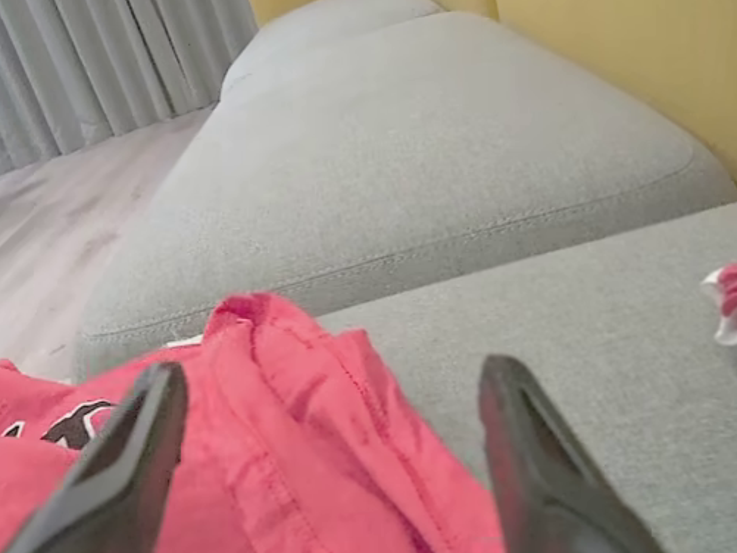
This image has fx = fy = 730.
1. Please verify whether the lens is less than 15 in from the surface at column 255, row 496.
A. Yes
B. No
A. Yes
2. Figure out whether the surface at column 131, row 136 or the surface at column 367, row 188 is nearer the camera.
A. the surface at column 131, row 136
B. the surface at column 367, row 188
B. the surface at column 367, row 188
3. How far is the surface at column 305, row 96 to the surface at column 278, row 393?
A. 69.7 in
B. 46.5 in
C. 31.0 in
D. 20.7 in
C. 31.0 in
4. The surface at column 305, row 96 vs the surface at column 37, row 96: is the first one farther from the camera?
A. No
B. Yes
A. No
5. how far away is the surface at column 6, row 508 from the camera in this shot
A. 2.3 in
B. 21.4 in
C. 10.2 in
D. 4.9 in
C. 10.2 in
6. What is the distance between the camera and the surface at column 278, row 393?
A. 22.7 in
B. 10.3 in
B. 10.3 in
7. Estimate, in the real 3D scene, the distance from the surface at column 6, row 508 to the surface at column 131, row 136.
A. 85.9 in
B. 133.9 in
B. 133.9 in
